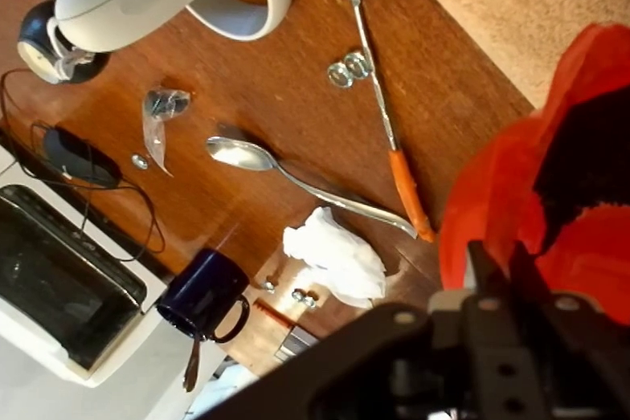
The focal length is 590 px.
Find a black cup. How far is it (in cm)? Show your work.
Pixel: (203, 292)
Edges: (185, 333), (236, 265)
Apparent size = sqrt((236 - 185)^2 + (333 - 265)^2) = 85 px
Real size ≈ 11.1 cm
Distance = focal length * real size / apparent size = 590 * 11.1 / 85 = 77.0 cm
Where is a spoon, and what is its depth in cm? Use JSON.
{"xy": [242, 154], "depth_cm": 53.7}
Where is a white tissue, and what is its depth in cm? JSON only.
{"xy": [345, 264], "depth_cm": 58.4}
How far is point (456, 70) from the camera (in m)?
0.358
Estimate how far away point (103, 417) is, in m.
1.751
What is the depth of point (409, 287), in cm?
59.2
